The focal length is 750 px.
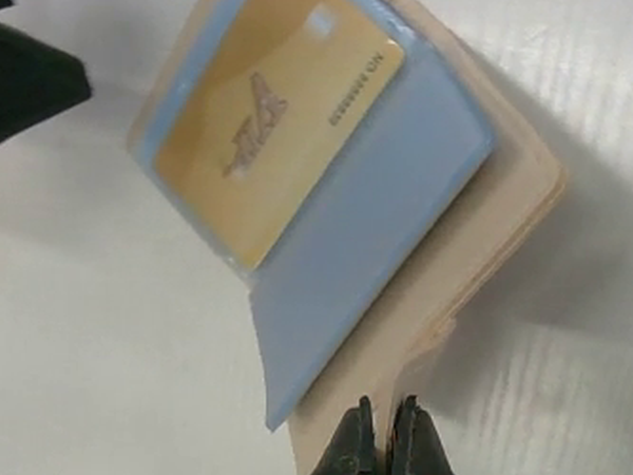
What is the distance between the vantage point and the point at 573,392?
0.192 meters

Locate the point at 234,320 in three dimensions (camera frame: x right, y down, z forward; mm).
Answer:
(-28, 29, 261)

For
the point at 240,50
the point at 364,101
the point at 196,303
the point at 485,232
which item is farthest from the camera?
the point at 196,303

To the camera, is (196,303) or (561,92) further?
(196,303)

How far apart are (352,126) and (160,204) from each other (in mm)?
94

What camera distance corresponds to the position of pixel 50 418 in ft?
1.047

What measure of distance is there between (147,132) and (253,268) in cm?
6.5

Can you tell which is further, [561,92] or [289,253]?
[289,253]

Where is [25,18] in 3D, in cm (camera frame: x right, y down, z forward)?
(-11.1, -8.4, 31.9)

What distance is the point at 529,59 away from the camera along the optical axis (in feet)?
0.657

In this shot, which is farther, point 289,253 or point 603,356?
point 289,253

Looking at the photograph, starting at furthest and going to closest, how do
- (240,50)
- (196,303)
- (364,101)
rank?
(196,303) → (240,50) → (364,101)

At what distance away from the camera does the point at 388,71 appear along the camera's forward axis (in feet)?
0.682

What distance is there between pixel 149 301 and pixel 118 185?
44 mm

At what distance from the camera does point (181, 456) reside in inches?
10.89

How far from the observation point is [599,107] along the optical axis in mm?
189

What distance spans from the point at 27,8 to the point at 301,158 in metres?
0.154

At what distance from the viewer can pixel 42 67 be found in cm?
22.3

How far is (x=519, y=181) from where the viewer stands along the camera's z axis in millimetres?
176

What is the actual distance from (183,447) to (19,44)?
143 millimetres

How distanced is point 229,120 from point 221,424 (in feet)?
0.342

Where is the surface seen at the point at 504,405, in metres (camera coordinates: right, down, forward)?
(0.053, 0.047, 0.203)

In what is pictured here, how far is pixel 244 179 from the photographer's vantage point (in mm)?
242
